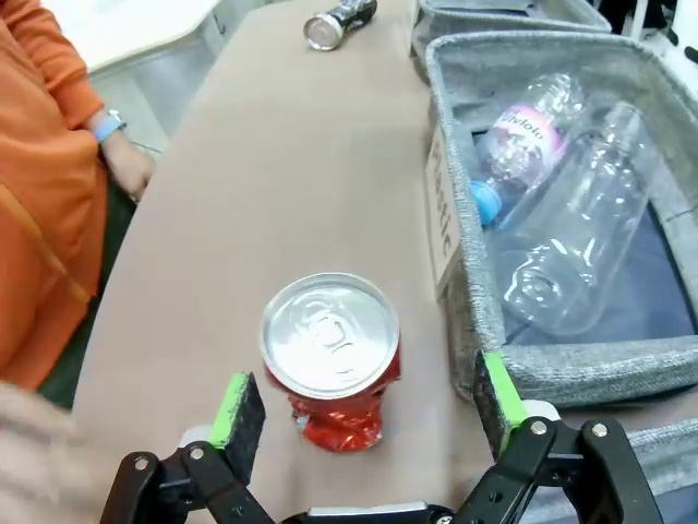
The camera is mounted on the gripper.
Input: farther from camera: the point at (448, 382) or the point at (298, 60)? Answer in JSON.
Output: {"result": "point at (298, 60)"}
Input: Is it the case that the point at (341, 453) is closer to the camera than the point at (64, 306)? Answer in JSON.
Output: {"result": true}
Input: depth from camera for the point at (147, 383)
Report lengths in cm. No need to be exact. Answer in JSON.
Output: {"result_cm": 27}
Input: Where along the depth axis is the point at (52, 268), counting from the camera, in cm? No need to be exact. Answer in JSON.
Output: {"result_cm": 33}
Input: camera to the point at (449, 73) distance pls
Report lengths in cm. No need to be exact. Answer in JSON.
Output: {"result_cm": 31}
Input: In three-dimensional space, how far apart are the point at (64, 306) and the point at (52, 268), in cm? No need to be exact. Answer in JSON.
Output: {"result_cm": 5}
